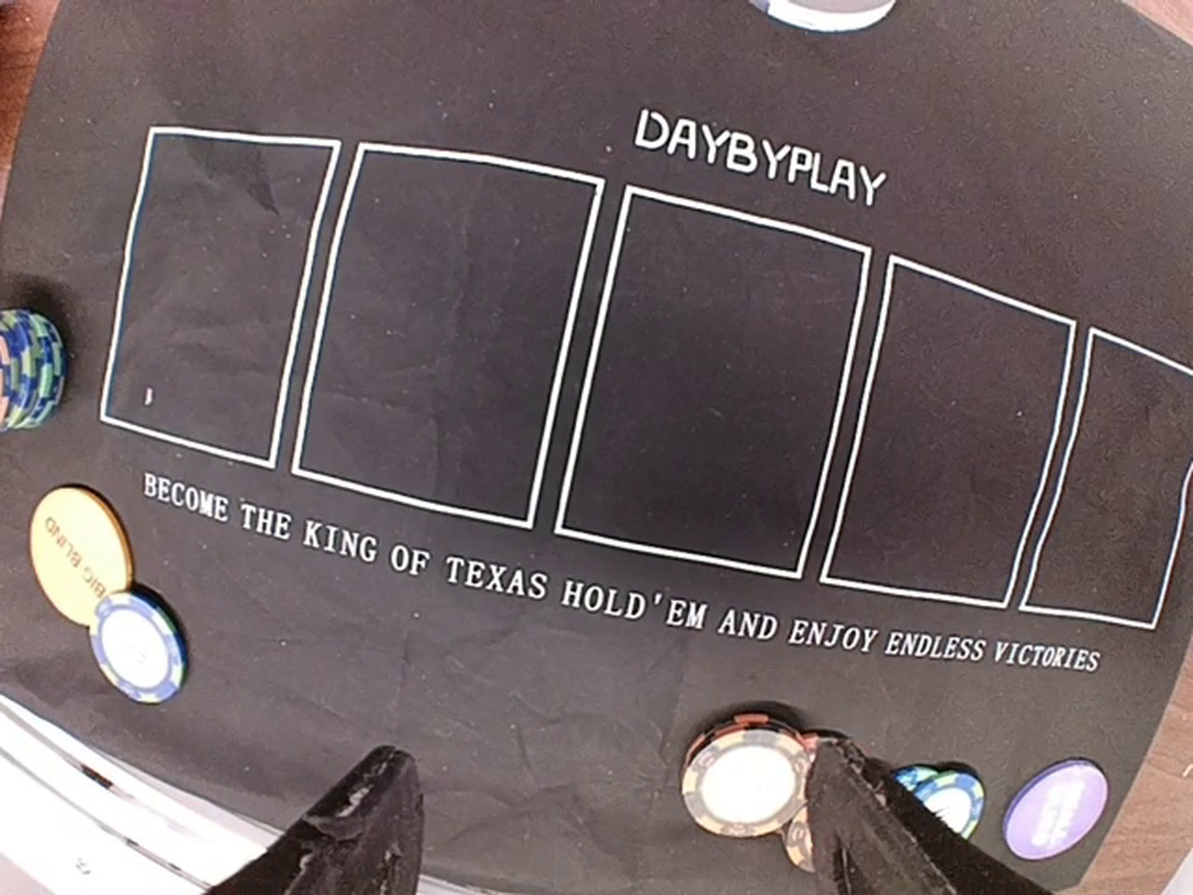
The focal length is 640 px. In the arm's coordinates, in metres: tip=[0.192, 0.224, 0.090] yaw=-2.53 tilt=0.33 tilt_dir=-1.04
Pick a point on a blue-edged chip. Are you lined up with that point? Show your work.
Blue-edged chip: at (138, 644)
Going straight down, the gripper lands at: (605, 618)
Error right in the image ≈ -0.153 m
Error up in the image ≈ -0.013 m
Image right, in the arm's axes = (cos(yaw), sin(yaw)) = (cos(-2.53), sin(-2.53)) = (-0.819, -0.574)
Image up, in the arm's axes = (-sin(yaw), cos(yaw)) = (0.574, -0.819)
Move = error right × image right + error up × image up = -0.153 × (-0.819, -0.574) + (-0.013) × (0.574, -0.819) = (0.118, 0.098) m
New position = tip + move = (0.192, 0.224) + (0.118, 0.098) = (0.310, 0.322) m
Length of the move = √(0.118² + 0.098²) = 0.153 m
Lined up (within 0.02 m)? 0.153 ≥ 0.02, so no
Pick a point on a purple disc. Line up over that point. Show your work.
Purple disc: at (1057, 806)
Going straight down, the gripper lands at: (605, 618)
Error right in the image ≈ 0.174 m
Error up in the image ≈ -0.098 m
Image right, in the arm's axes = (cos(yaw), sin(yaw)) = (cos(-2.53), sin(-2.53)) = (-0.819, -0.574)
Image up, in the arm's axes = (-sin(yaw), cos(yaw)) = (0.574, -0.819)
Move = error right × image right + error up × image up = 0.174 × (-0.819, -0.574) + (-0.098) × (0.574, -0.819) = (-0.199, -0.020) m
New position = tip + move = (0.192, 0.224) + (-0.199, -0.020) = (-0.007, 0.204) m
Length of the move = √((-0.199)² + (-0.020)²) = 0.200 m
Lined up before the move (within 0.02 m)? 0.200 ≥ 0.02, so no
